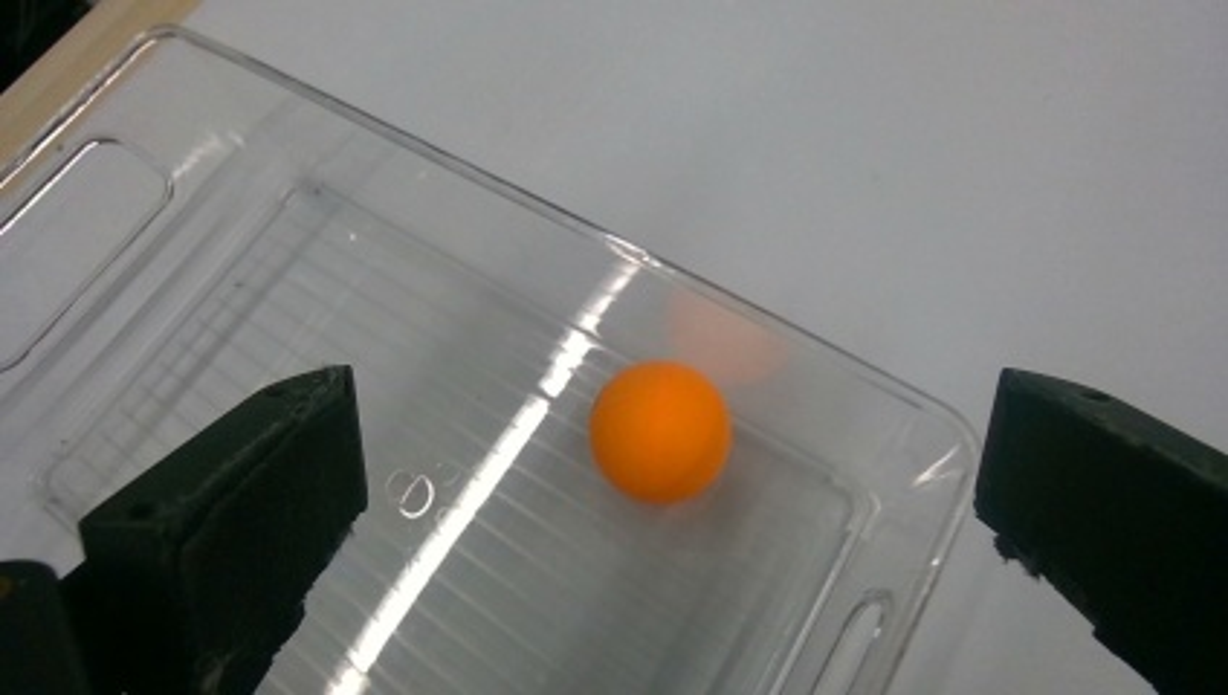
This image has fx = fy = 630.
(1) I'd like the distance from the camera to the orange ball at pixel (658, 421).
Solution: 16.8 cm.
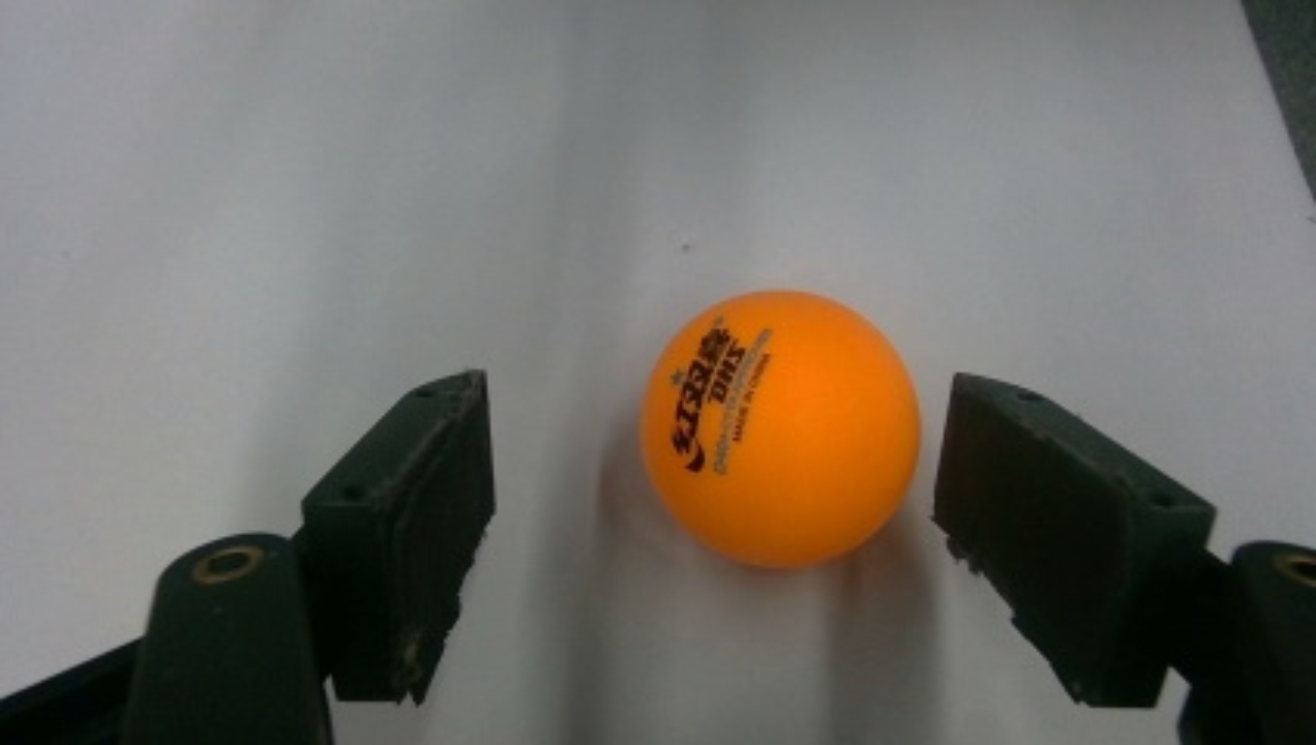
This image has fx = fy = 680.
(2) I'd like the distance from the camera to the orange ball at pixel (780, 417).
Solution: 8.5 cm.
